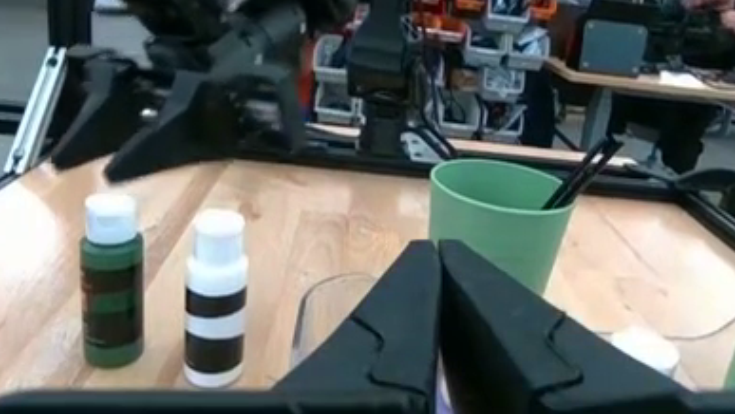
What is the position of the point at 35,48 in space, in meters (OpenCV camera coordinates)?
(-2.079, -0.993, 3.809)

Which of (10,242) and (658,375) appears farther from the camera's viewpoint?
(10,242)

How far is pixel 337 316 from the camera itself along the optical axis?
10.66 inches

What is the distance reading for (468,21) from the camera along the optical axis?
214.8cm

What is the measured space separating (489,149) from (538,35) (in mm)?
1472

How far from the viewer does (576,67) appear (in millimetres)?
2135

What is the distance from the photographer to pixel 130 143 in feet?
1.123

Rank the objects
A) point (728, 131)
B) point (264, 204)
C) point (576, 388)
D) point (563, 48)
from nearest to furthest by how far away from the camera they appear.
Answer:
point (576, 388) → point (264, 204) → point (563, 48) → point (728, 131)

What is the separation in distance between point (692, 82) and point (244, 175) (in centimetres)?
203.6

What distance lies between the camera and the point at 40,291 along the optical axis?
0.425 meters

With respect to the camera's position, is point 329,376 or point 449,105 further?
point 449,105

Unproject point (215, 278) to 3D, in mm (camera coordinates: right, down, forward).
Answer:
(-79, 37, 327)

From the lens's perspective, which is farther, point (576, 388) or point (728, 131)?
point (728, 131)

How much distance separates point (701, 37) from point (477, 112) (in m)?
1.010

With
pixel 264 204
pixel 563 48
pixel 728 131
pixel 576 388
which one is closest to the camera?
pixel 576 388

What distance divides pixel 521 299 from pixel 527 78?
88.67 inches

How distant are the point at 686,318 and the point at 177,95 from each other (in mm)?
410

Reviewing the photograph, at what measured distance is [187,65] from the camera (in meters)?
0.379

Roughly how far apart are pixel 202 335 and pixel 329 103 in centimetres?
212.3

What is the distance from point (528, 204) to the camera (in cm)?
39.0

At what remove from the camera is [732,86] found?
7.216 ft

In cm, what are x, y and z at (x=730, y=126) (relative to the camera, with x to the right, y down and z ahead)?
(221.8, -49.4, 370.5)

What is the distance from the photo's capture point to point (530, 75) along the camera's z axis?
2215mm
